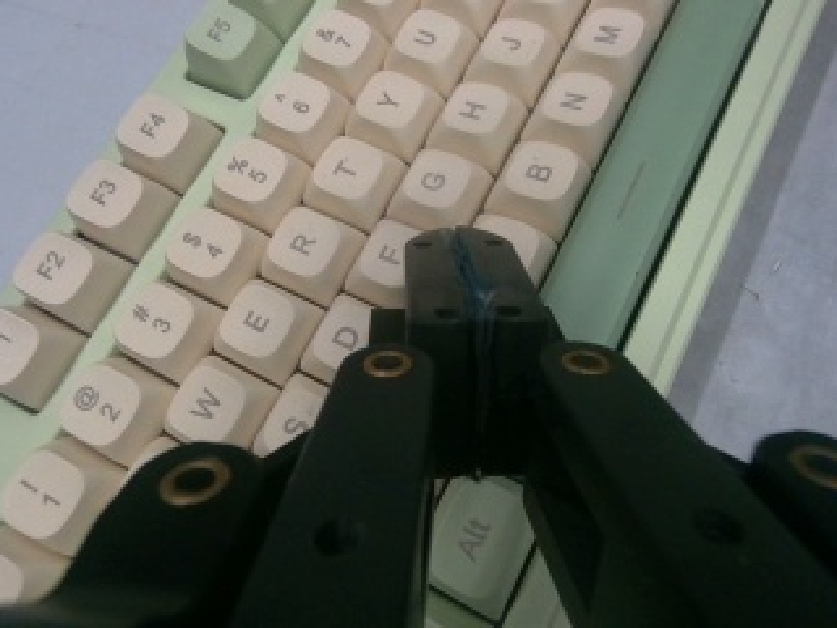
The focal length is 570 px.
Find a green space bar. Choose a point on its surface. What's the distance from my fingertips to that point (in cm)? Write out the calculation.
Where the fingertips would meet: at (449, 290), depth ≈ 10.8 cm
Green space bar: at (605, 257), depth ≈ 10.8 cm
Forward = object depth − fingertip depth = 10.8 − 10.8 = 0.0 cm
Right of the fingertips ≈ 3.0 cm
Down from the fingertips ≈ -0.6 cm
Total distance = √(forward² + right² + down²) = √(0.0² + 3.0² + (-0.6)²) = 3.1 cm
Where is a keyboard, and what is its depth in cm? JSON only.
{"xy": [341, 124], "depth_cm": 13.0}
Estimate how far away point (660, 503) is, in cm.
5.5
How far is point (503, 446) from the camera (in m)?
0.087
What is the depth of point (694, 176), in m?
0.119
